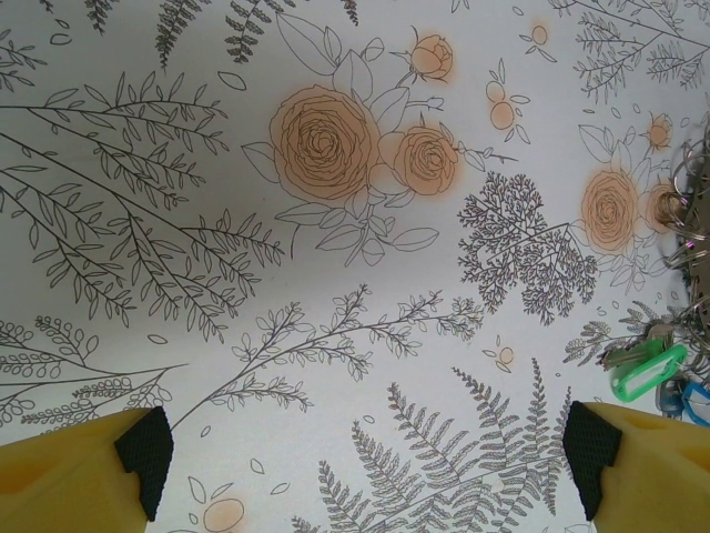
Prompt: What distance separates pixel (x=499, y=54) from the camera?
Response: 17.9 centimeters

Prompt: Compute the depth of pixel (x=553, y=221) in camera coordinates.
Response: 19.5 centimeters

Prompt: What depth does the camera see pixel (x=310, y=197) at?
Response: 14.9 centimeters

